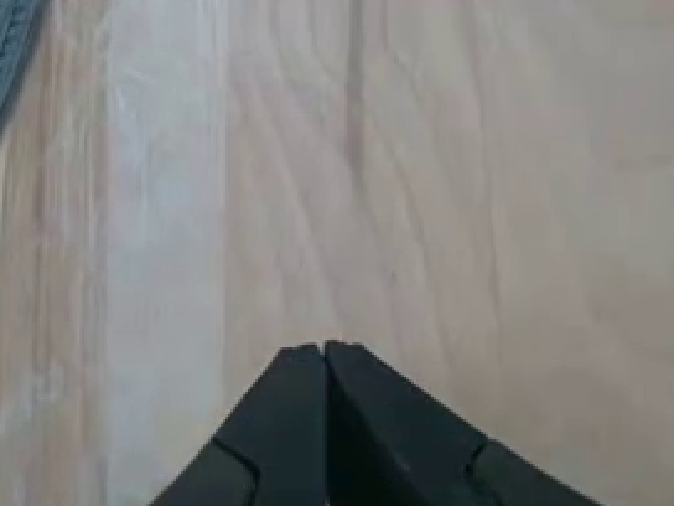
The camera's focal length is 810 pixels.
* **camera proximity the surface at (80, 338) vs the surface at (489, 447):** the surface at (489, 447)
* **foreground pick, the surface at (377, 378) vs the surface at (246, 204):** the surface at (377, 378)
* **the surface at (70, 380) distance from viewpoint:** 0.152 metres
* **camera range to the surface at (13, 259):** 0.160 metres
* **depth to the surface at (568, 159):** 0.155 metres
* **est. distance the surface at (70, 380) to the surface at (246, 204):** 0.049 metres
